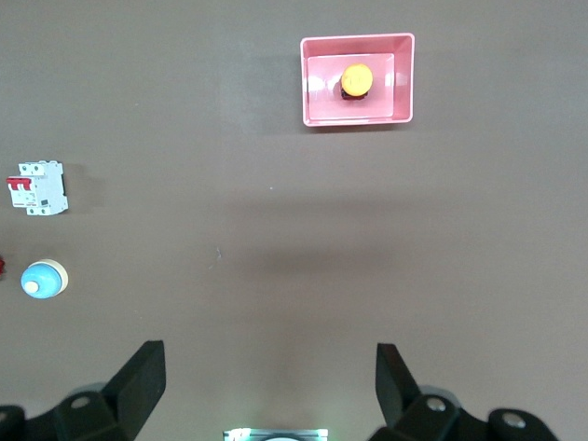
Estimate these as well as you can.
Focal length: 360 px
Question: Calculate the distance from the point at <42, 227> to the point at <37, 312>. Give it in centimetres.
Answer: My estimate is 15.7 centimetres.

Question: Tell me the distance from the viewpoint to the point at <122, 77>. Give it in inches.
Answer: Maybe 21.0 inches.

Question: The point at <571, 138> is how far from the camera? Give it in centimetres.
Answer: About 53.9 centimetres from the camera.

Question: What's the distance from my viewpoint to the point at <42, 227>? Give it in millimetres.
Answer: Looks like 591 millimetres.

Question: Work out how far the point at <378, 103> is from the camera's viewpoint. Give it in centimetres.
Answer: Roughly 53.3 centimetres from the viewpoint.

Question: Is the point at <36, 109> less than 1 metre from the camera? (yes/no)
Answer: yes

